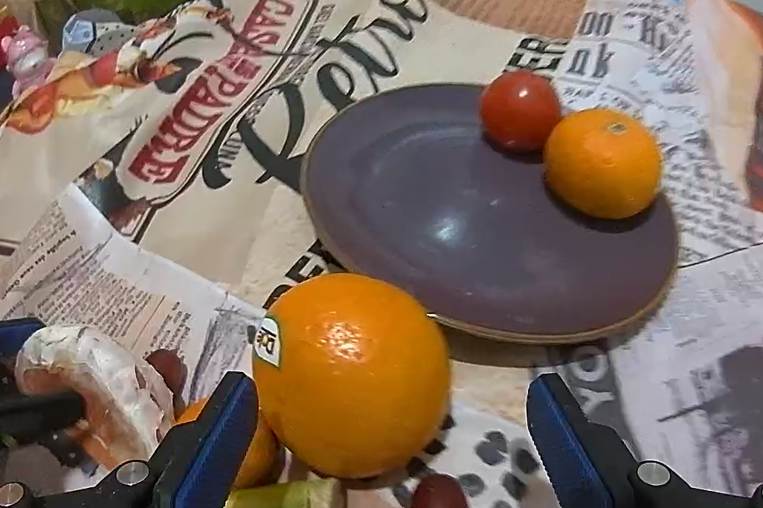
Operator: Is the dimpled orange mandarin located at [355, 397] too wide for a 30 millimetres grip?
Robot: yes
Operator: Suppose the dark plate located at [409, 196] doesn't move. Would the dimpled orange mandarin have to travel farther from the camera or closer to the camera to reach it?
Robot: farther
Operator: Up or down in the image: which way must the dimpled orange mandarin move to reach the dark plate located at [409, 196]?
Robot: up
